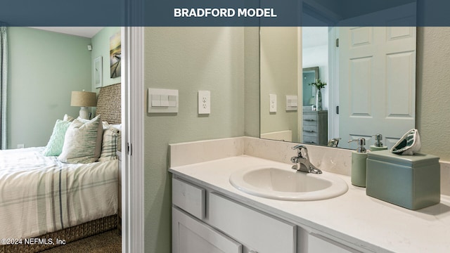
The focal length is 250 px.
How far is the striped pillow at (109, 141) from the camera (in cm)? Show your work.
Edge pixels: (111, 124), (104, 161)
True size: about 36.5 cm
Size in the image = sqrt((111 - 104)^2 + (161 - 124)^2) = 38 px
Distance = focal length * true size / size in the image = 250 * 36.5 / 38 = 240.1 cm
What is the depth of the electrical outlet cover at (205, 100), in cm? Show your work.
Edge pixels: (204, 90), (204, 114)
True size: about 13.0 cm
Size in the image = 114 - 90 = 24 px
Distance = focal length * true size / size in the image = 250 * 13.0 / 24 = 135.4 cm
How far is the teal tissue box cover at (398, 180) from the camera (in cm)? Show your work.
Edge pixels: (365, 180), (440, 180)
True size: about 21.5 cm
Size in the image = 440 - 365 = 75 px
Distance = focal length * true size / size in the image = 250 * 21.5 / 75 = 71.7 cm
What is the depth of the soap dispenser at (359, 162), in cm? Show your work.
Edge pixels: (357, 138), (360, 187)
True size: about 17.6 cm
Size in the image = sqrt((360 - 357)^2 + (187 - 138)^2) = 49 px
Distance = focal length * true size / size in the image = 250 * 17.6 / 49 = 89.8 cm
